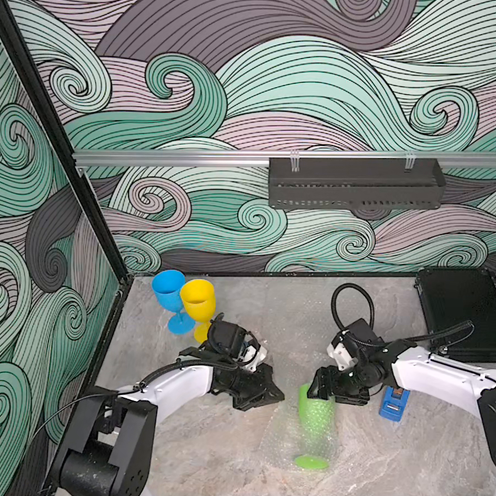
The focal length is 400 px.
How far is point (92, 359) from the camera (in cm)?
110.0
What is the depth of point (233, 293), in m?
1.202
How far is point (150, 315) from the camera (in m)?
1.141
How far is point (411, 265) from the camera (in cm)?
125.5
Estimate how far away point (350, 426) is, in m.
0.924
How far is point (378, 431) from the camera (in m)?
0.917
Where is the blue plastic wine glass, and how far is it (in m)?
(166, 283), 0.992 m
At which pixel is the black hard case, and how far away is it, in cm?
(468, 320), 63.2 cm
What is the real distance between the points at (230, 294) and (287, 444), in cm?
49.8
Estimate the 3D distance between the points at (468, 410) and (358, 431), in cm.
39.9
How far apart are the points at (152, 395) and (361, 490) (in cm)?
52.4
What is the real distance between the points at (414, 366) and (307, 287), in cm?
61.2
